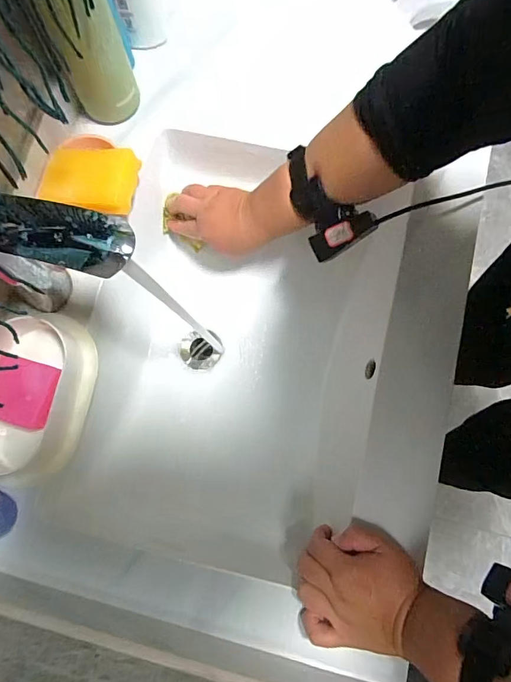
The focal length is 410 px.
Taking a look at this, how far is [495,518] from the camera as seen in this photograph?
1161 mm

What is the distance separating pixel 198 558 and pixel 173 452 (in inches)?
5.52

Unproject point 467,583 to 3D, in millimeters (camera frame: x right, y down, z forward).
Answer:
(577, 663, 1075)

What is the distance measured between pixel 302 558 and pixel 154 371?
0.312m

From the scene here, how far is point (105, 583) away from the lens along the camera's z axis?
1.268ft

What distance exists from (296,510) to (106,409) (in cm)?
26.9

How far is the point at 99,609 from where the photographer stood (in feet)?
1.207

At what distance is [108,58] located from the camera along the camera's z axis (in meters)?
0.437

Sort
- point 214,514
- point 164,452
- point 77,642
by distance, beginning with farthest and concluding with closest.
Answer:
point 164,452 > point 214,514 > point 77,642

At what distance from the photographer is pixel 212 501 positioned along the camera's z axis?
0.472m

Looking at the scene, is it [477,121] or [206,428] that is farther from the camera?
[206,428]

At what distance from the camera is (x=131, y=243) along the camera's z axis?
0.996 feet

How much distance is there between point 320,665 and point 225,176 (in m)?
0.558

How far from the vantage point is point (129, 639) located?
34.0 cm

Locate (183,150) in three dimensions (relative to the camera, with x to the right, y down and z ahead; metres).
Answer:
(-0.091, -0.239, 0.529)

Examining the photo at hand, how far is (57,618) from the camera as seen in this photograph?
0.345 meters

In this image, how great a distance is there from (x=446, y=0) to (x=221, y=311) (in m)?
1.067

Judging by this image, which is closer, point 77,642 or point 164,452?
point 77,642

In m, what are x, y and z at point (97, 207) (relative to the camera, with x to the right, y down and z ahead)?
(-0.170, -0.142, 0.444)

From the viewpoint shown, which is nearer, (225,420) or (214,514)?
(214,514)

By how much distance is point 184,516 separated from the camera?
449mm

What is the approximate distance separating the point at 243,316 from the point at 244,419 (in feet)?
0.485

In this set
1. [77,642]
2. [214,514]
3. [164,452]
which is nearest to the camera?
[77,642]
